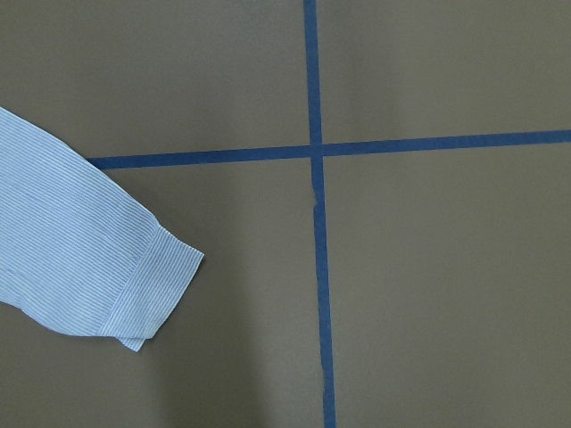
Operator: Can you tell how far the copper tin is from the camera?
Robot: Not in the image.
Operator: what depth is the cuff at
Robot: 13.4 in.
